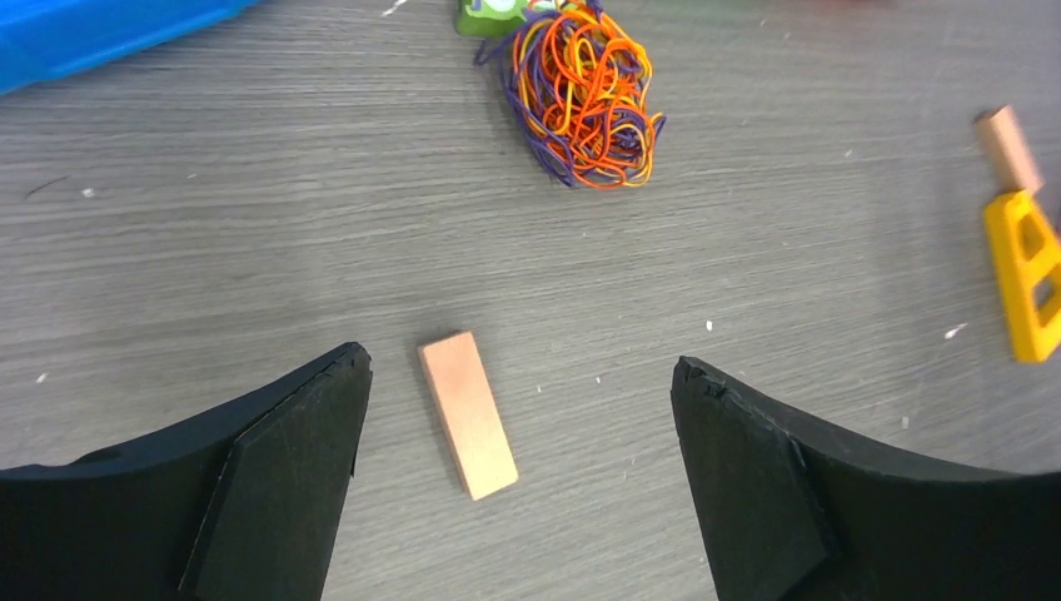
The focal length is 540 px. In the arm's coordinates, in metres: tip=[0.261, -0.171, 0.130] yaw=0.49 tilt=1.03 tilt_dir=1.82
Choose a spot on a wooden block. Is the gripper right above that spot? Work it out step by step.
Wooden block: at (451, 359)
Where the gripper would land: (435, 366)
Offset right in the picture ≈ 0.007 m
Offset up in the picture ≈ 0.003 m
Picture right, in the arm's axes = (cos(yaw), sin(yaw)) = (cos(0.49), sin(0.49)) = (0.882, 0.471)
Picture up, in the arm's axes = (-sin(yaw), cos(yaw)) = (-0.471, 0.882)
Move = offset right × picture right + offset up × picture up = 0.007 × (0.882, 0.471) + 0.003 × (-0.471, 0.882) = (0.005, 0.006) m
Target = tip + move = (0.261, -0.171) + (0.005, 0.006) = (0.266, -0.165) m
Distance to move = √(0.005² + 0.006²) = 0.008 m
Lined up (within 0.02 m)? 0.008 < 0.02, so yes
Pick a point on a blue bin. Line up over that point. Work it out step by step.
Blue bin: at (64, 36)
Where the gripper would land: (435, 366)
Offset right in the picture ≈ -0.134 m
Offset up in the picture ≈ 0.108 m
Picture right, in the arm's axes = (cos(yaw), sin(yaw)) = (cos(0.49), sin(0.49)) = (0.882, 0.471)
Picture up, in the arm's axes = (-sin(yaw), cos(yaw)) = (-0.471, 0.882)
Move = offset right × picture right + offset up × picture up = -0.134 × (0.882, 0.471) + 0.108 × (-0.471, 0.882) = (-0.169, 0.032) m
Target = tip + move = (0.261, -0.171) + (-0.169, 0.032) = (0.092, -0.139) m
Distance to move = √((-0.169)² + 0.032²) = 0.172 m
Lined up to begin with (within 0.02 m)? 0.172 ≥ 0.02, so no
